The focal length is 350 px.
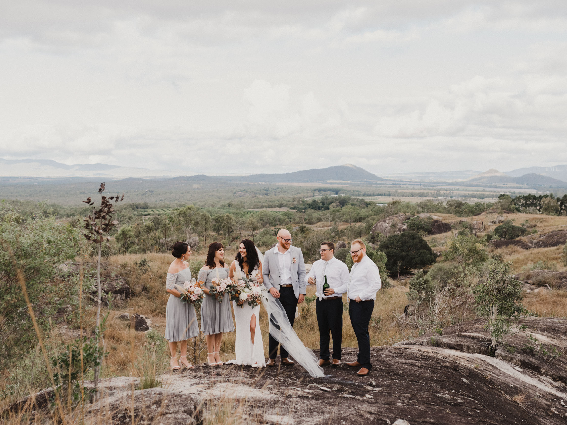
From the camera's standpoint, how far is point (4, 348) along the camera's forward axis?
462cm

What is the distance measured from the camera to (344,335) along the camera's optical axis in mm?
10493

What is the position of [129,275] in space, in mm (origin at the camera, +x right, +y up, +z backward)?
(-8453, -3501, -18918)

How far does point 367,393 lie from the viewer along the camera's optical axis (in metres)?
4.95

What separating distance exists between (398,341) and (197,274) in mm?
10616

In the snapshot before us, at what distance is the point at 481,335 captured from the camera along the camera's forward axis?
8.40 m

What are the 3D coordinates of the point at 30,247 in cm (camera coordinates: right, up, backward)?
(-341, -48, -459)

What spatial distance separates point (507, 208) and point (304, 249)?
197ft

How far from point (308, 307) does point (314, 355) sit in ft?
21.9

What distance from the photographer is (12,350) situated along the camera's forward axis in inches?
182

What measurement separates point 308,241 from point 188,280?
39.3 metres

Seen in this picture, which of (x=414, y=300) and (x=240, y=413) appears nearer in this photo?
(x=240, y=413)

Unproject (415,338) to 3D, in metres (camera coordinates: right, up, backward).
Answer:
(3.36, -3.22, -9.09)

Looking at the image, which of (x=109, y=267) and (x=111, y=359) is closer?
(x=111, y=359)

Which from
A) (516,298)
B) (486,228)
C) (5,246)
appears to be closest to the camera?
(5,246)

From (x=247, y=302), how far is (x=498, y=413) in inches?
155

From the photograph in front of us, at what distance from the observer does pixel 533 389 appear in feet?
20.4

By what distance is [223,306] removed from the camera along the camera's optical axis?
21.6ft

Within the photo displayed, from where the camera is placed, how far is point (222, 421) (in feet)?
11.5

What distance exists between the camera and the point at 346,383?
5302 millimetres

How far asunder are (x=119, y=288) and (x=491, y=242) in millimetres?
38106

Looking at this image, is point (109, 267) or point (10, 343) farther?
point (109, 267)

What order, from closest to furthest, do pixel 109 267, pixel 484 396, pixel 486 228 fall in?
pixel 484 396 → pixel 109 267 → pixel 486 228
